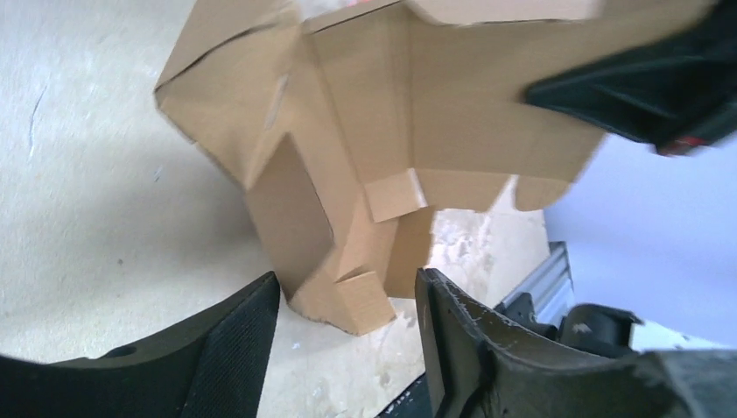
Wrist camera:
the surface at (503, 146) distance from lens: 28 centimetres
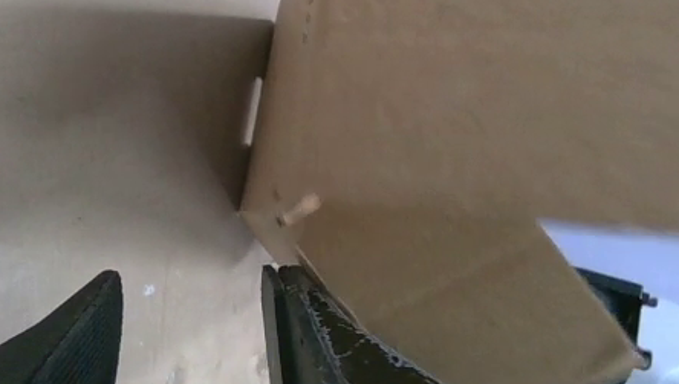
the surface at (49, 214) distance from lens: 19 centimetres
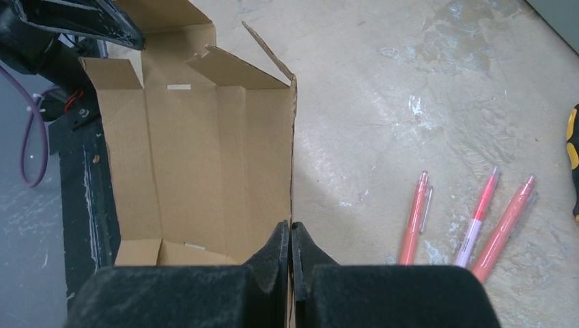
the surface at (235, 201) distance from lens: 29 centimetres
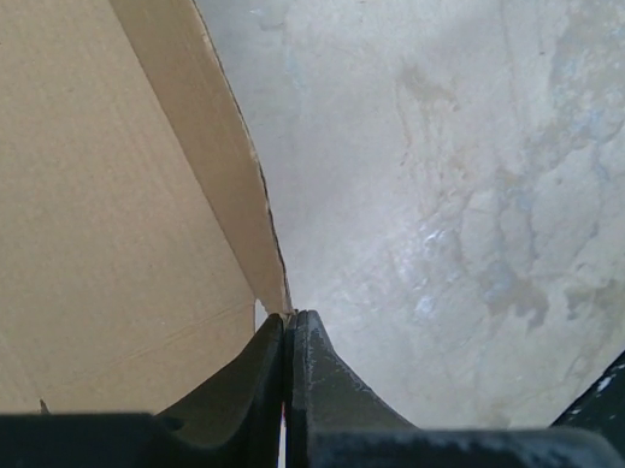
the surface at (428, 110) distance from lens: 26 centimetres
